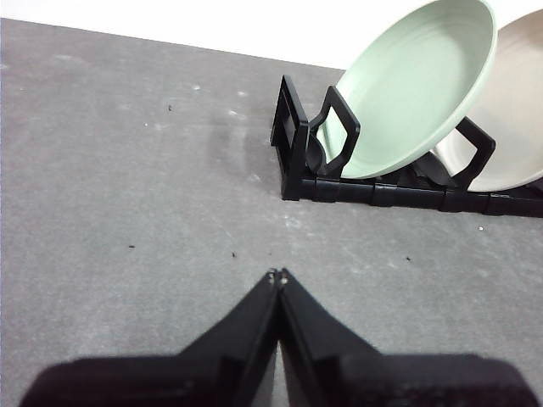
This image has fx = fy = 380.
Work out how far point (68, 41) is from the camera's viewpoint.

23.1 inches.

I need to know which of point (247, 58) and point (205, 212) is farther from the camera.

Point (247, 58).

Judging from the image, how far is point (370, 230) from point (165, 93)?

12.6 inches.

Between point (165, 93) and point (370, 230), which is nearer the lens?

Point (370, 230).

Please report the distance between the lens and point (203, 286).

10.2 inches.

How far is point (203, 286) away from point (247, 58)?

20.7 inches.

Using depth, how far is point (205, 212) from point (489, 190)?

10.5 inches.

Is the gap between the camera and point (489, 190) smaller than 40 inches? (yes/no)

Yes.

